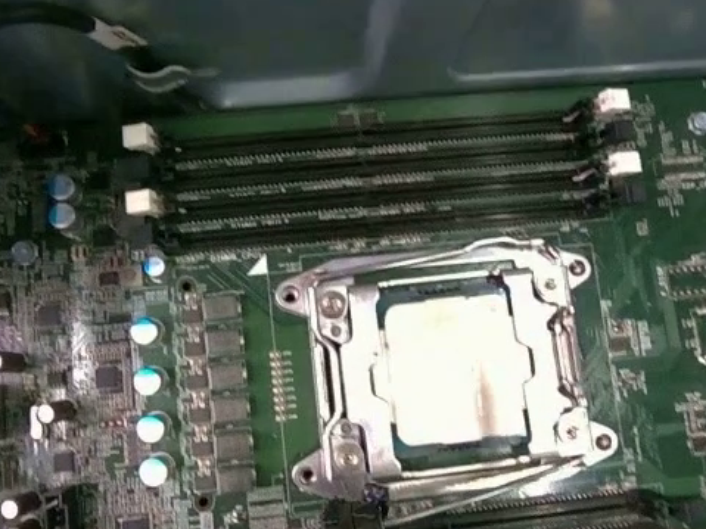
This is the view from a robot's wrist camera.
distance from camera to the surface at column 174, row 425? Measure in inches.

Its depth is about 6.9 in.

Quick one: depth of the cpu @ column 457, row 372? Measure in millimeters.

Roughly 180 mm.

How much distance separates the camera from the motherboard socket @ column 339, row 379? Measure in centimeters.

Depth: 17.8 cm.

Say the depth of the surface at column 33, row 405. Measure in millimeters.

Approximately 170 mm.

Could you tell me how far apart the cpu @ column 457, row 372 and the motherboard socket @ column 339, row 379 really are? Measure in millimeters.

Just about 36 mm.

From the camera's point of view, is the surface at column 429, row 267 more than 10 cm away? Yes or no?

yes

